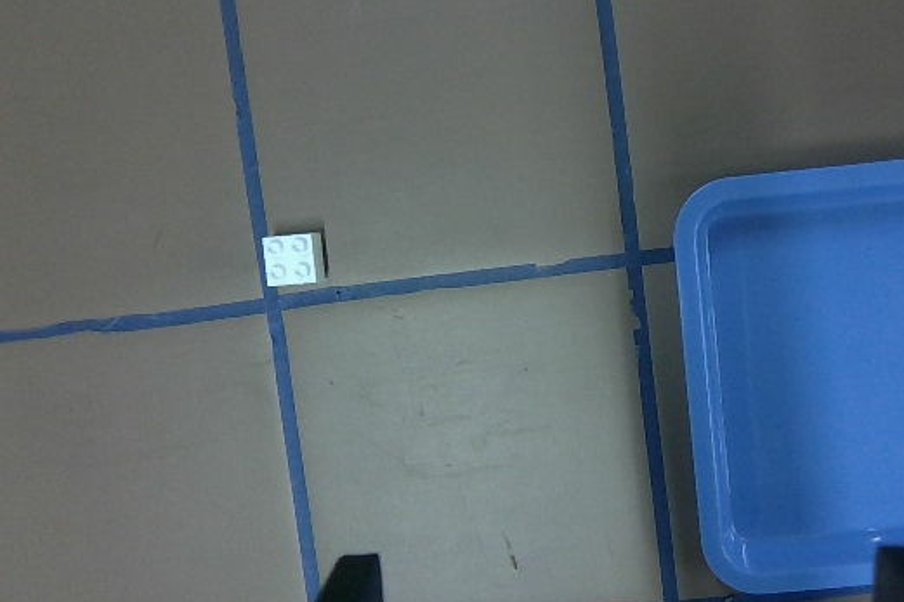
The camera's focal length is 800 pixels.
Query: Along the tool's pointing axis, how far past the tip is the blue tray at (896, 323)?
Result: 369 mm
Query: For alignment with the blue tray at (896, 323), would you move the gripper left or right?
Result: right
